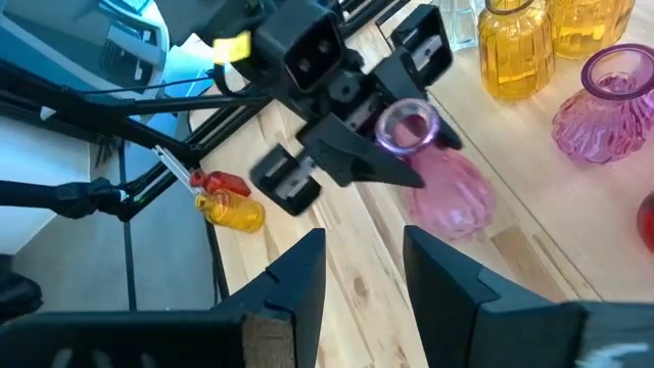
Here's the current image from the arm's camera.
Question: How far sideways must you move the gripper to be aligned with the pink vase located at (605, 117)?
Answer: 18 centimeters right

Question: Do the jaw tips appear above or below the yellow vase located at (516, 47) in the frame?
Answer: below

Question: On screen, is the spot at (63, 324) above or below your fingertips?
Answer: below

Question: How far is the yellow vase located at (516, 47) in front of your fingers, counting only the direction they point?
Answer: 20 centimeters

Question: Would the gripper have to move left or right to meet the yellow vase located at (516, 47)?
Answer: right

